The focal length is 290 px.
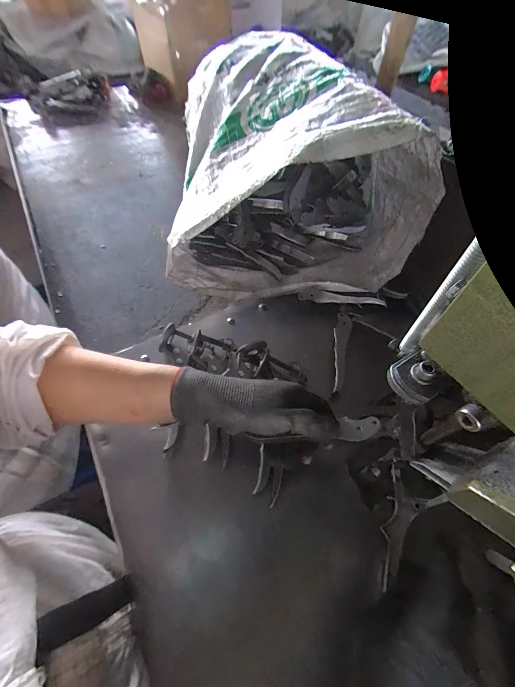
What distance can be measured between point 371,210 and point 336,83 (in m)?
0.187

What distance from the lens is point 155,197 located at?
2.186 feet

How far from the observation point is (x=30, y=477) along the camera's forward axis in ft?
2.612

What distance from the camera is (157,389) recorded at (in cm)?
25.9

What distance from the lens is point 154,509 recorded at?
39.0 centimetres

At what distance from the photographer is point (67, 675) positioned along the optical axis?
7.64 inches

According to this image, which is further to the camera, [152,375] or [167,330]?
[167,330]

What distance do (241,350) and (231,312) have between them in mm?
106

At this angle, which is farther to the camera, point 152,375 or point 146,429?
point 146,429

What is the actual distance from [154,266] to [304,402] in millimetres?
400

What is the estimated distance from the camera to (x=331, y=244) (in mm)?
489

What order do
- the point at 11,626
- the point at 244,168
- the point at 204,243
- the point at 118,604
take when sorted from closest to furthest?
the point at 11,626 < the point at 118,604 < the point at 244,168 < the point at 204,243

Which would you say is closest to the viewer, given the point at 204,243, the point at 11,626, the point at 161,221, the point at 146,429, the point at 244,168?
the point at 11,626

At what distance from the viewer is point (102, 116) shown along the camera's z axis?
3.386 ft

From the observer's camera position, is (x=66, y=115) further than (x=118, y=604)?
Yes

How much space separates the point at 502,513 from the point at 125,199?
0.785 meters

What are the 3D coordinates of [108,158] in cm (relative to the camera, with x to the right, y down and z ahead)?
(-40.5, -50.0, 79.4)

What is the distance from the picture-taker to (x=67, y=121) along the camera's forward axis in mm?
980

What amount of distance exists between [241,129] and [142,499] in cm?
50.1

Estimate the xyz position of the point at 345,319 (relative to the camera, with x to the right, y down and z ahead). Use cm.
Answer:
(13.0, -3.5, 43.2)

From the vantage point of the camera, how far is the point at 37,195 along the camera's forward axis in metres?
0.679

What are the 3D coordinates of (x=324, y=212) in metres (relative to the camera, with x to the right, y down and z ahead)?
(0.097, -0.189, 0.422)

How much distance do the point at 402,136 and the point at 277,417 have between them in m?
0.277
